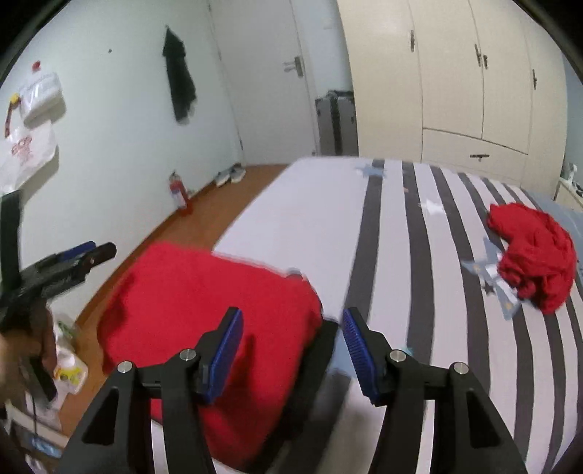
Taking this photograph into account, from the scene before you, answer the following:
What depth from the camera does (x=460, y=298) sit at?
274mm

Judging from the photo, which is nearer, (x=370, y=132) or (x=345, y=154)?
(x=370, y=132)

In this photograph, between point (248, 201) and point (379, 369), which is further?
point (248, 201)

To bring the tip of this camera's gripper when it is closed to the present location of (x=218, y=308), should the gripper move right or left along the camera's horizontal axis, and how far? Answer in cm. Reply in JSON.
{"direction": "left", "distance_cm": 6.6}

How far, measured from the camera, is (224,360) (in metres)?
0.079

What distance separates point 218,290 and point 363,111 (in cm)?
125.3

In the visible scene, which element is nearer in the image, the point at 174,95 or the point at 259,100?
the point at 174,95

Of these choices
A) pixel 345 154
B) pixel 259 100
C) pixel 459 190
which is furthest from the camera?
pixel 259 100

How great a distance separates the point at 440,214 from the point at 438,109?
916 millimetres

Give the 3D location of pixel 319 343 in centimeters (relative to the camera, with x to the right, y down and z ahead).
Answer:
(2.9, 9.8, 22.8)

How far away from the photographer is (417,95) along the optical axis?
840 mm

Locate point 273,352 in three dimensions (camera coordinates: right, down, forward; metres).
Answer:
(-0.014, 0.073, 0.154)

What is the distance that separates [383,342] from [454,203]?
545mm

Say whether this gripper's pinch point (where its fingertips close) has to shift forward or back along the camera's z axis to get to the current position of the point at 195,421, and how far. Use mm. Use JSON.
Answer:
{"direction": "back", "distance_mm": 86}

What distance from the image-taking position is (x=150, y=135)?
1.206m

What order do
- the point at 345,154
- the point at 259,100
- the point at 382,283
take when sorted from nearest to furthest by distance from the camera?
the point at 382,283 → the point at 345,154 → the point at 259,100

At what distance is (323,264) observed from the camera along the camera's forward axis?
14.98 inches

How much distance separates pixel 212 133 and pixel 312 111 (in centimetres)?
90.2

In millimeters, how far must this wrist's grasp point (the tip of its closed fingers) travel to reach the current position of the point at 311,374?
114

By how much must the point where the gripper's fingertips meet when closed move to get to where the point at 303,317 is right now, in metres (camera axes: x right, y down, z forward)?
(0.008, 0.017, 0.051)

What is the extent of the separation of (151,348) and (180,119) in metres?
1.845

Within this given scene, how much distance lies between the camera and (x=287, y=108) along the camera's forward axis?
1.625 metres

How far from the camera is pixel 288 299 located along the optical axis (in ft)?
0.624

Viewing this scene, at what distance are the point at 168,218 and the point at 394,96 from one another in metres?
1.720

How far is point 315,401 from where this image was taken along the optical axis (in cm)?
21.8

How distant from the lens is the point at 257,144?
1.960m

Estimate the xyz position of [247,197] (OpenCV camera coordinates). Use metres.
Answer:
(-0.339, -0.410, 1.634)
